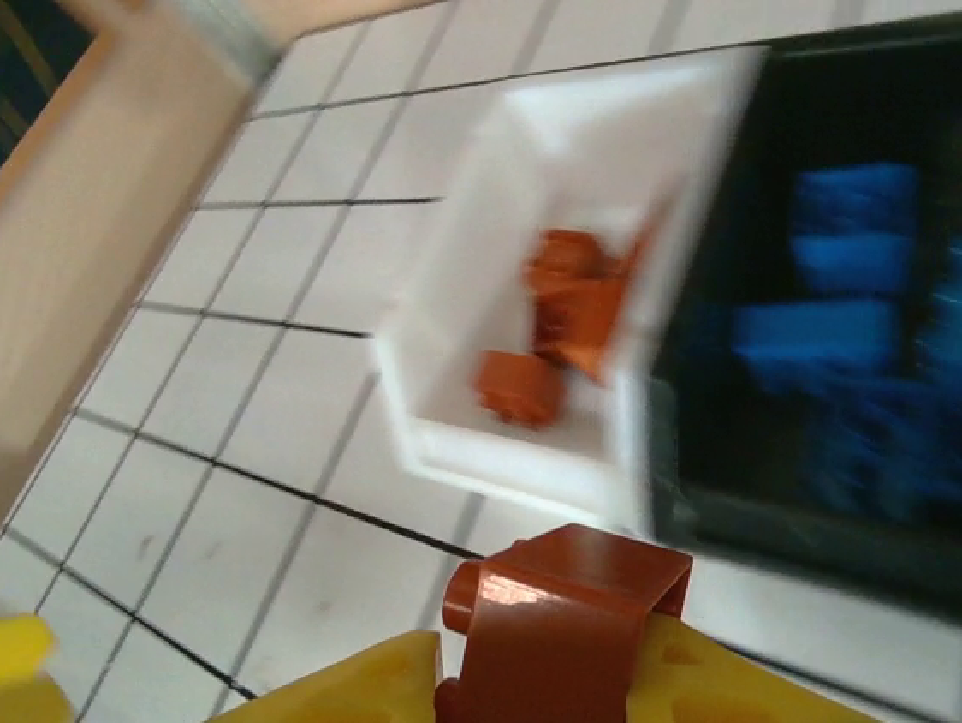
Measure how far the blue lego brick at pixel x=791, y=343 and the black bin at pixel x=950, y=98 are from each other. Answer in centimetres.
9.5 cm
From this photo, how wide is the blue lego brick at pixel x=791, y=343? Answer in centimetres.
3.2 cm
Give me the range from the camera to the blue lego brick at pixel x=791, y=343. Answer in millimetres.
238 mm
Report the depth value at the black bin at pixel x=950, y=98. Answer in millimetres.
225 mm
